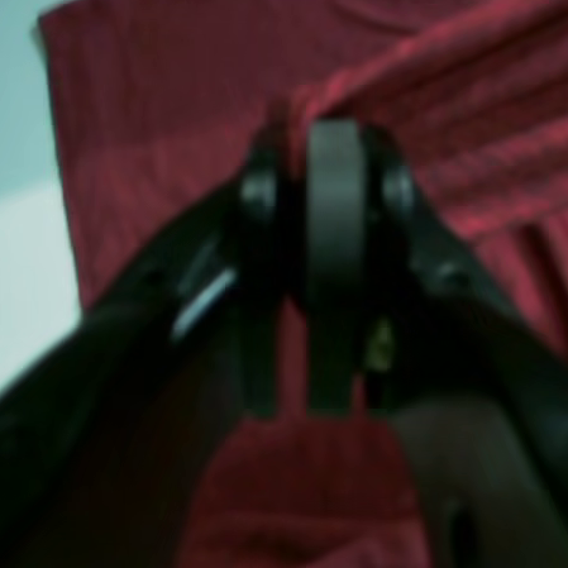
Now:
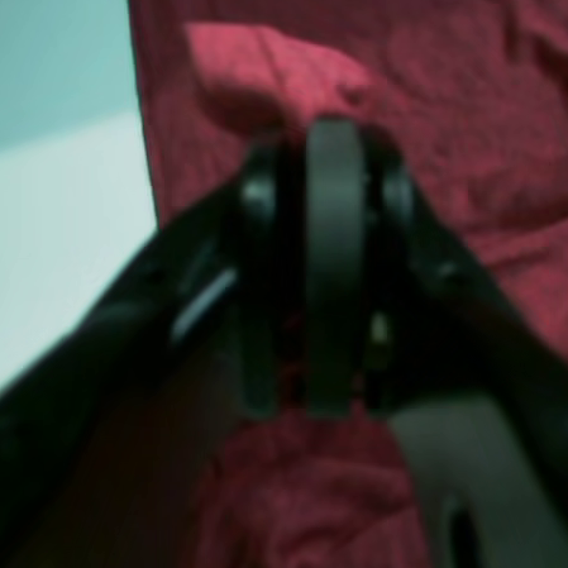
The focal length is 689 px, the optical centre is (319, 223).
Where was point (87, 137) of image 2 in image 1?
[11, 206]
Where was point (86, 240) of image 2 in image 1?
[13, 307]
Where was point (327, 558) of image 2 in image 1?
out of view
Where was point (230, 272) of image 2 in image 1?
on the gripper
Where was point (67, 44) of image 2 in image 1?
out of view
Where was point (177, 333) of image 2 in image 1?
on the gripper
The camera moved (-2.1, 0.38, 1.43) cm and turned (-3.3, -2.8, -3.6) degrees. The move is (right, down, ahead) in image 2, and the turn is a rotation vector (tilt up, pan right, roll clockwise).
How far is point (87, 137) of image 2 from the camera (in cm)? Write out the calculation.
Match in image 1: (11, 206)
Lens distortion: small
Without the rotation = (11, 206) rotated by (3.3, 2.8, 3.6) degrees = (52, 149)
Shift in x = 52 - 87 = -35 px
Pixels from centre = 52 - 319 = -267 px
Depth = (focal length × move right - pixels from centre × move ahead) / shift = (689 × (-2.1) - (-267) × 1.43) / (-35) = (-1446.9 - (-381.81)) / (-35) = -1065.09 / (-35) = 30.4 cm
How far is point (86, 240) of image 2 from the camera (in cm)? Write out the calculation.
Match in image 1: (13, 307)
Lens distortion: small
Without the rotation = (13, 307) rotated by (3.3, 2.8, 3.6) degrees = (50, 248)
Shift in x = 50 - 86 = -36 px
Pixels from centre = 50 - 319 = -269 px
Depth = (focal length × move right - pixels from centre × move ahead) / shift = (689 × (-2.1) - (-269) × 1.43) / (-36) = (-1446.9 - (-384.67)) / (-36) = -1062.23 / (-36) = 29.5 cm
